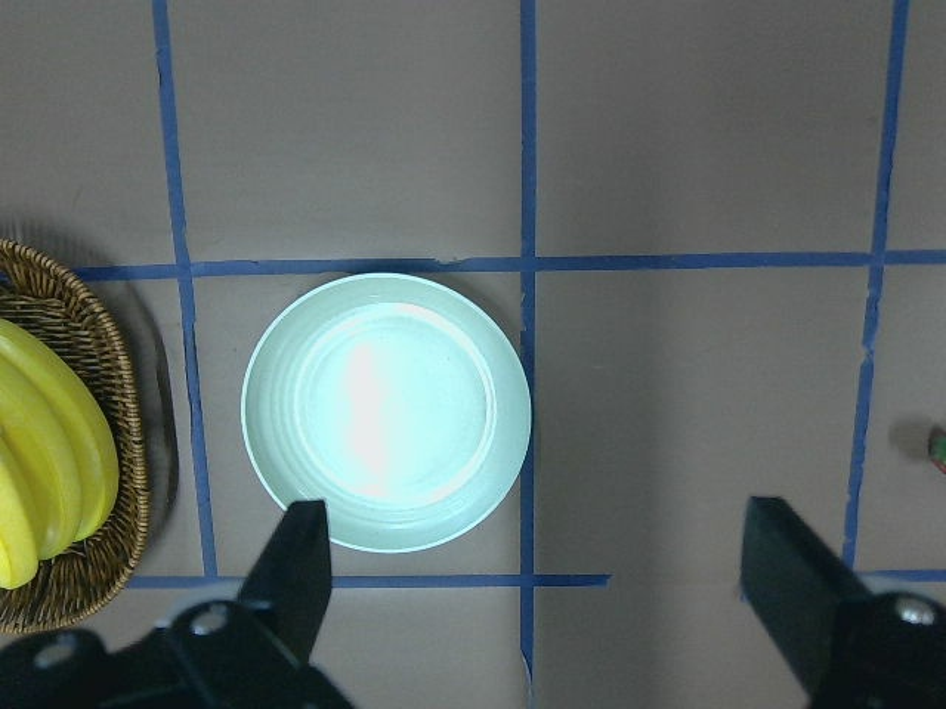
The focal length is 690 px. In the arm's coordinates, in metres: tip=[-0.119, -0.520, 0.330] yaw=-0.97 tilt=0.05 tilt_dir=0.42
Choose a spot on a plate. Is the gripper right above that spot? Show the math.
Plate: at (386, 406)
Spot straight below the gripper: (508, 337)
Gap right in the image: about -0.086 m
Gap up in the image: about -0.050 m
Image right, in the arm's axes = (cos(yaw), sin(yaw)) = (cos(-0.97), sin(-0.97)) = (0.565, -0.825)
Image up, in the arm's axes = (-sin(yaw), cos(yaw)) = (0.825, 0.565)
Move = gap right * image right + gap up * image up = -0.086 * (0.565, -0.825) + (-0.050) * (0.825, 0.565) = (-0.090, 0.043) m
Goal = tip + move = (-0.119, -0.520) + (-0.090, 0.043) = (-0.209, -0.477) m
Distance to move = sqrt((-0.090)^2 + 0.043^2) = 0.100 m
Lined up (within 0.02 m)? 0.100 >= 0.02, so no
